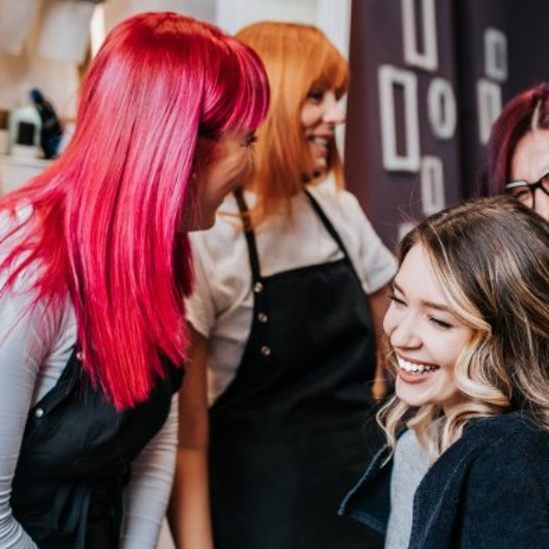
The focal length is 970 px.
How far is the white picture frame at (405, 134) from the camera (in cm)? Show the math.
Endpoints: (395, 66), (401, 172)
Physical span ≈ 36.4 cm
Apparent span = √((401 − 395)² + (172 − 66)²) = 106 px
Distance = focal length × physical span / apparent span = 970 × 36.4 / 106 = 333.1 cm
